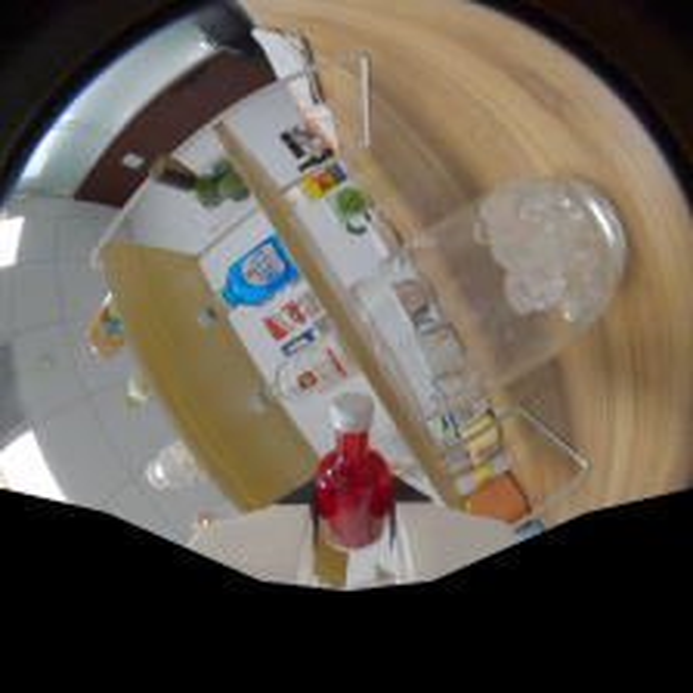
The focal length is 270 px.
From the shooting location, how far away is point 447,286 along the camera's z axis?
2.89 inches

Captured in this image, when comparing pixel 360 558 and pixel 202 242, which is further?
pixel 202 242

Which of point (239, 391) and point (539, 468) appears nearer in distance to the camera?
point (239, 391)

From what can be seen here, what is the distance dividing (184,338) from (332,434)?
2.069 m

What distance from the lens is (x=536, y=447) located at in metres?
0.348

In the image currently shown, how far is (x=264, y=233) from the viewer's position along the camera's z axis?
6.370 ft

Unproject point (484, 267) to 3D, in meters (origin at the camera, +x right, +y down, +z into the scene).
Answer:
(0.041, -0.024, 0.070)

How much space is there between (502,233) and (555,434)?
322 millimetres

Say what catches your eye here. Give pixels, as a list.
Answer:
- clear glass [512, 295]
- wooden table [620, 187]

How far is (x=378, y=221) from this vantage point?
547 mm

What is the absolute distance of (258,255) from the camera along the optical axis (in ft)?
0.584

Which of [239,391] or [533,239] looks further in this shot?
[239,391]

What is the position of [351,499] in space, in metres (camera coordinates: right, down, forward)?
(0.002, 0.061, 0.096)

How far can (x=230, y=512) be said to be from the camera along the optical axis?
245 mm

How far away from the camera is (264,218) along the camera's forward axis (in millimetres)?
1918

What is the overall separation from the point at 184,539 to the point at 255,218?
244.4 cm

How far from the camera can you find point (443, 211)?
0.887 feet

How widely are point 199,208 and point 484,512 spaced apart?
0.837 m
